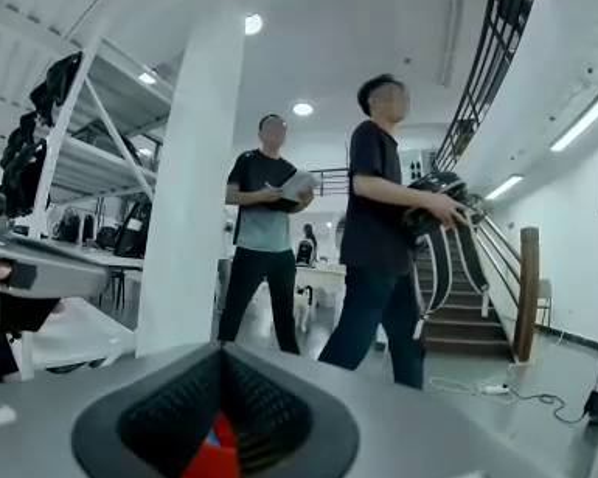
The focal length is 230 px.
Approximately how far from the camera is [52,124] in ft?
1.96

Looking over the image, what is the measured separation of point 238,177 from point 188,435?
1.48m

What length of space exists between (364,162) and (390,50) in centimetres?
546.7

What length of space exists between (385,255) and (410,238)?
0.562 feet

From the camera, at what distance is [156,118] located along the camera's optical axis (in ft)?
3.64

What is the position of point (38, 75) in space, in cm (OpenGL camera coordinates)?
(-277.9, 191.5, -119.6)

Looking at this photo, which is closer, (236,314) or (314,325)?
(236,314)

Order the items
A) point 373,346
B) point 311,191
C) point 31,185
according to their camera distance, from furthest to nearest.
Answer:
1. point 373,346
2. point 311,191
3. point 31,185

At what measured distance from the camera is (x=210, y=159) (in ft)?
3.07

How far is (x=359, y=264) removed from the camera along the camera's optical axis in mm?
981

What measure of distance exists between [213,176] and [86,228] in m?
5.49

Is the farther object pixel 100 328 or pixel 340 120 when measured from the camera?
pixel 340 120

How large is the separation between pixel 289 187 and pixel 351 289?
2.145ft

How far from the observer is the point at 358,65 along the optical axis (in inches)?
190.96

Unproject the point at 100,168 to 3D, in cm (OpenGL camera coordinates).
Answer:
(-91.0, 33.7, -80.4)

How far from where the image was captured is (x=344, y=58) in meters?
4.64

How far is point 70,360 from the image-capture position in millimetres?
543

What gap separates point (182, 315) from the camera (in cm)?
84.0

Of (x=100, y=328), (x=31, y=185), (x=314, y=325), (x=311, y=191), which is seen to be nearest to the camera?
(x=31, y=185)

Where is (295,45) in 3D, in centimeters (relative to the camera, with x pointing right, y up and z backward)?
(18.5, 414.0, -426.1)

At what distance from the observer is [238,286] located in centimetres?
144.9

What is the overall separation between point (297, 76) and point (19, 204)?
6.21m

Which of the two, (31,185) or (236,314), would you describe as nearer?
(31,185)
